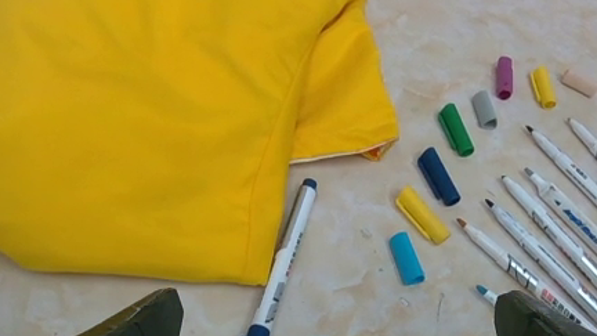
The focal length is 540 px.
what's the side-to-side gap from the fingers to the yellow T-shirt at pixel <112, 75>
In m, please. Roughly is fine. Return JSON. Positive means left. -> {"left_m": 0.11}
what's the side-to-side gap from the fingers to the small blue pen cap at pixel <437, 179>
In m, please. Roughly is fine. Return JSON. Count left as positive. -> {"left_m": -0.06}
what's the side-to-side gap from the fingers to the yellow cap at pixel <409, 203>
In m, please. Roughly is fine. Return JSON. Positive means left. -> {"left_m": -0.04}
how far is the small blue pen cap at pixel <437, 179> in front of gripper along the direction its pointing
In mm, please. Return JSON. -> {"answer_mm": 176}
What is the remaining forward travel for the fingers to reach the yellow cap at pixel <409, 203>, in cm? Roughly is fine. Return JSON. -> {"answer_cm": 15}
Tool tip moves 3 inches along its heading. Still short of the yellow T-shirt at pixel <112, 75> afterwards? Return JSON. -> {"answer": true}
